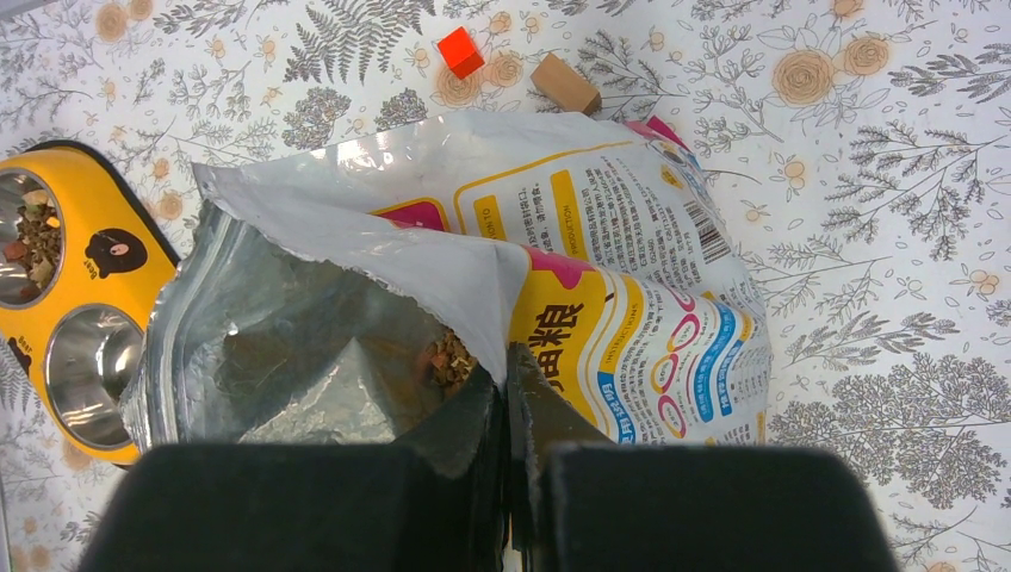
Operator: Tell me how wide the wooden block at (559, 82) is. Measure in centimetres.
Robot: 2.7 cm.
Operator: What is the real-world size of the wooden block at (559, 82) at its longest? Measure in centimetres.
Robot: 5.4 cm.
